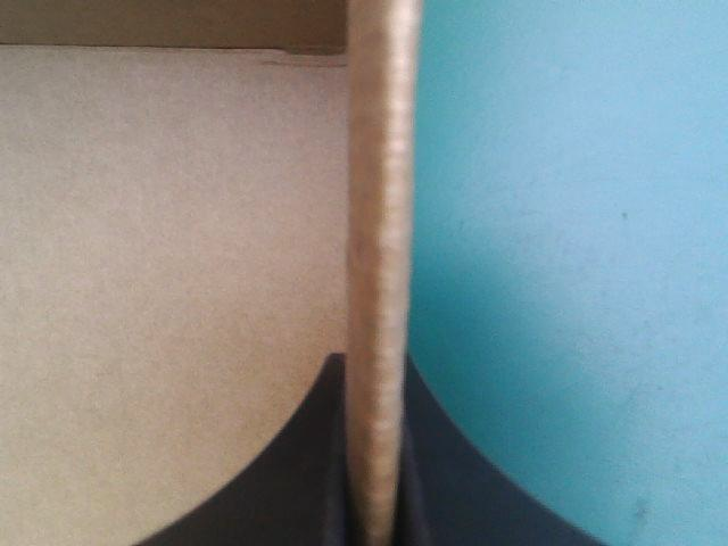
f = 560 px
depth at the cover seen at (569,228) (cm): 30.8
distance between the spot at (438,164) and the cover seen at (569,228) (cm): 8.3
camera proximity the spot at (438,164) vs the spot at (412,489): spot at (412,489)
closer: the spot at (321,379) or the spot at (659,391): spot at (321,379)
